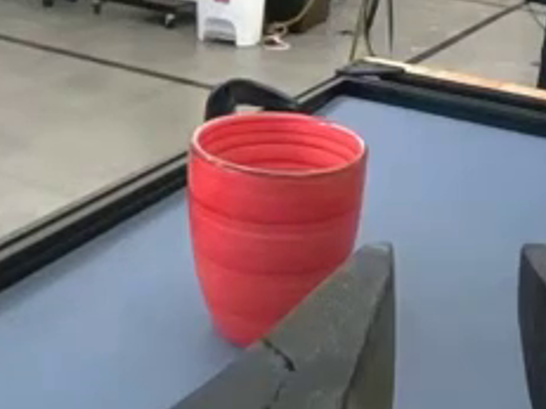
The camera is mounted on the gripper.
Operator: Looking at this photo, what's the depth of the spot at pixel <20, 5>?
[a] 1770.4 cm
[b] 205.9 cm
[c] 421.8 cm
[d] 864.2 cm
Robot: [c] 421.8 cm
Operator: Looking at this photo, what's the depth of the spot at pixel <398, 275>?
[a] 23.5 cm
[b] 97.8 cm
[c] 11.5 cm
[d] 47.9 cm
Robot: [d] 47.9 cm
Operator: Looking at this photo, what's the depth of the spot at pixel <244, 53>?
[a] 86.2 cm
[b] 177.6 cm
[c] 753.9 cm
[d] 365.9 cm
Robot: [d] 365.9 cm
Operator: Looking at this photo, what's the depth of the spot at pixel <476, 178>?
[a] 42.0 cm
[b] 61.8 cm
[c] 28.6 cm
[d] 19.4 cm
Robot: [b] 61.8 cm
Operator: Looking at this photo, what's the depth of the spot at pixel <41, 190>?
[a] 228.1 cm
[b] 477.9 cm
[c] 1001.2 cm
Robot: [a] 228.1 cm
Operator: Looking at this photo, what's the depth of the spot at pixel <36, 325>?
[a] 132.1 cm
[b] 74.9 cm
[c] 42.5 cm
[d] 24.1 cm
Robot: [c] 42.5 cm
